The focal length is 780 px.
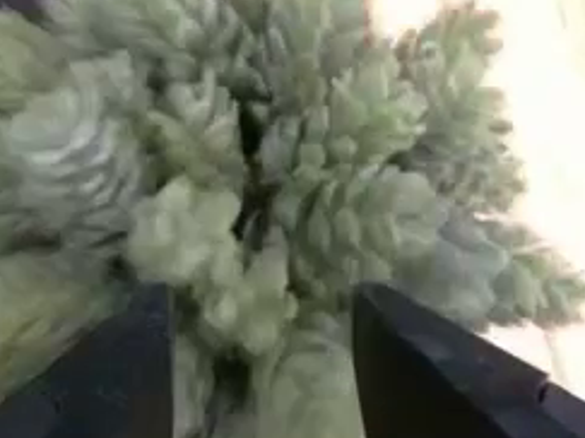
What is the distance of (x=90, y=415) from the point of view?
6.7 cm

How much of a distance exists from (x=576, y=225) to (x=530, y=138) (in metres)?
0.040

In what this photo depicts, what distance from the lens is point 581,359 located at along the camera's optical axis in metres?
0.325

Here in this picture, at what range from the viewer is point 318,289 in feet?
0.498

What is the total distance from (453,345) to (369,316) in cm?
1.7

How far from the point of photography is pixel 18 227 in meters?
0.152

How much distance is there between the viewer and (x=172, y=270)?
0.466 ft

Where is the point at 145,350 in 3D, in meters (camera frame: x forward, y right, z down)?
(0.082, -0.016, 0.014)

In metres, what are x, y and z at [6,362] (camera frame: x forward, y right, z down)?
(0.147, -0.056, 0.028)

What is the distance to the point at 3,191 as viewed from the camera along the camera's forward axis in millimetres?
151

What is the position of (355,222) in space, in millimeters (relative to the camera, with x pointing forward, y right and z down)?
(150, 11, 1)

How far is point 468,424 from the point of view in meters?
0.076

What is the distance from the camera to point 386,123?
0.509 ft

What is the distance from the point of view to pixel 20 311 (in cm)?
14.8
